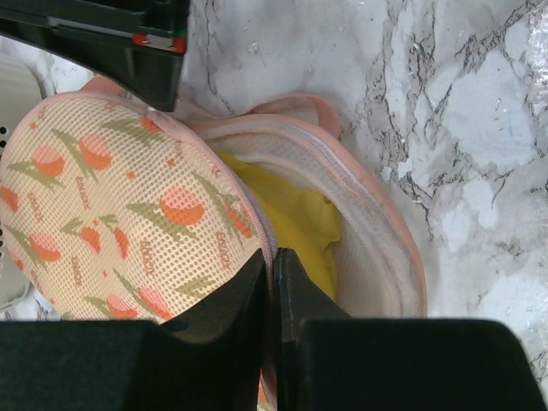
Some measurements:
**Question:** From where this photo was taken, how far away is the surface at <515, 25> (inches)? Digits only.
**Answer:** 7.0

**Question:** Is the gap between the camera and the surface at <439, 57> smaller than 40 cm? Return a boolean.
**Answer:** True

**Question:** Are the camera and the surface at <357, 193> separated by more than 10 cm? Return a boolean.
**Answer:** True

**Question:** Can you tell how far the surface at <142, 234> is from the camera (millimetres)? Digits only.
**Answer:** 224

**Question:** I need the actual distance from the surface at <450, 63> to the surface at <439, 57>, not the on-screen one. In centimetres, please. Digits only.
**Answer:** 0.7

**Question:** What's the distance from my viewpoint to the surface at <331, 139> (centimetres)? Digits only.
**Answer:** 19.6

